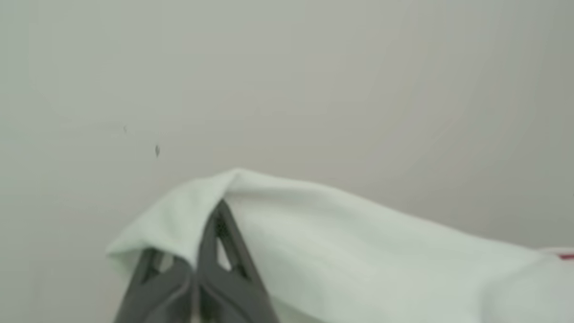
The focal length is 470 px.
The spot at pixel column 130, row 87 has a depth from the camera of 35.8 centimetres.
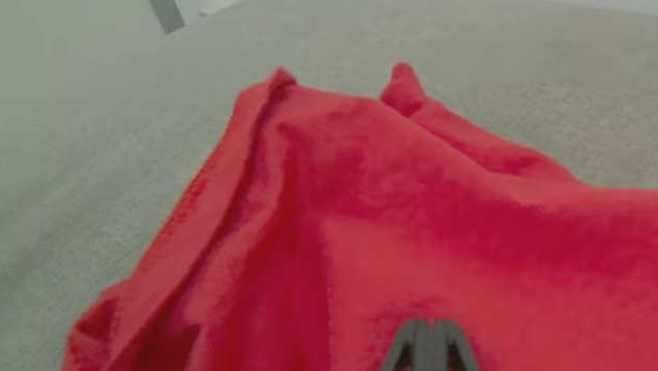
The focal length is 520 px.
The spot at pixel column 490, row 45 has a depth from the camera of 31.8 centimetres.
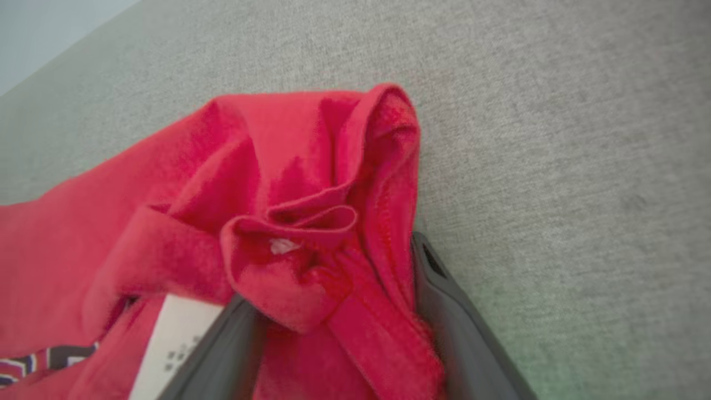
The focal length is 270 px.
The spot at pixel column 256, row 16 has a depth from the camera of 15.5 centimetres.
